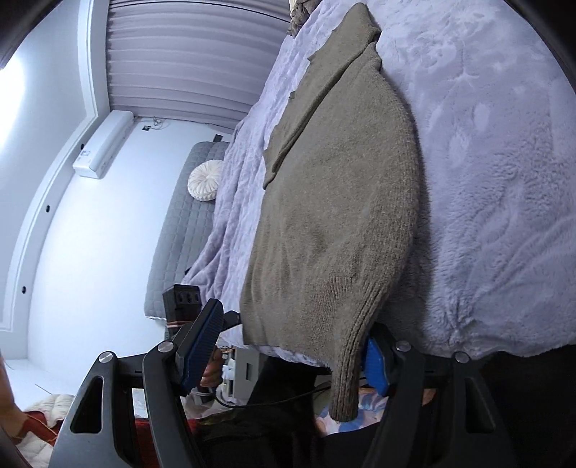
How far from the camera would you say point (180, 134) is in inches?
82.13

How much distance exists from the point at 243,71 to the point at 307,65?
1742 mm

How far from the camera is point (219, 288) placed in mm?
955

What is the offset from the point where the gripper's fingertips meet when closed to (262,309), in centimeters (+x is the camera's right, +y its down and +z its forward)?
(-2.7, 4.7, 15.4)

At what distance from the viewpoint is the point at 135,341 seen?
129.1cm

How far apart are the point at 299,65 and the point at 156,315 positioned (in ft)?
5.32

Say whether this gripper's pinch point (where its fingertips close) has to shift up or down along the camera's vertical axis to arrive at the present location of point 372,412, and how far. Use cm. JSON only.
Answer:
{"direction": "down", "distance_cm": 16.6}

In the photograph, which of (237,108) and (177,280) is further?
(237,108)

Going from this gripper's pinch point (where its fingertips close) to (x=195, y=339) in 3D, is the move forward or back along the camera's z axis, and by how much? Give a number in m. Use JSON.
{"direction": "back", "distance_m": 0.048}

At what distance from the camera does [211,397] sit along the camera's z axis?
30.0 cm

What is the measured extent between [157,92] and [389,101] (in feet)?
8.63

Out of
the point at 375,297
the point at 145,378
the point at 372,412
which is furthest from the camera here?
the point at 372,412

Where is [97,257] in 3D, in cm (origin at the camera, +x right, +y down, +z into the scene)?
(-154.6, 9.9, 137.9)

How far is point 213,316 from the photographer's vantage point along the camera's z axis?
0.333 ft

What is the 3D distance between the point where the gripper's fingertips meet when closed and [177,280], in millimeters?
1484

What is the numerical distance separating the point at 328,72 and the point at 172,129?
2518mm

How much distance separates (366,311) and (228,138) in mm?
2626

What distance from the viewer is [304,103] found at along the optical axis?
1.092 ft

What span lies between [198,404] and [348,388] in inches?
13.28

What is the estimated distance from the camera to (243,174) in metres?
1.01

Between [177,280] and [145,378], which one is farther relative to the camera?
[177,280]

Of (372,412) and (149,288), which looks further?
(149,288)

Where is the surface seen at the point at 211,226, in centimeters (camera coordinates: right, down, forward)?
(-51.9, -14.4, 155.5)

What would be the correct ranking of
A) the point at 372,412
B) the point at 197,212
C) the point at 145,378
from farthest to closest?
the point at 197,212, the point at 372,412, the point at 145,378

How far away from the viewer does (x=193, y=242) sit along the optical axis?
4.939 feet

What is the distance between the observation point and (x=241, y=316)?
37.2 cm

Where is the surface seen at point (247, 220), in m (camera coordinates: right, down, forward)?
(-0.110, -0.081, 0.697)
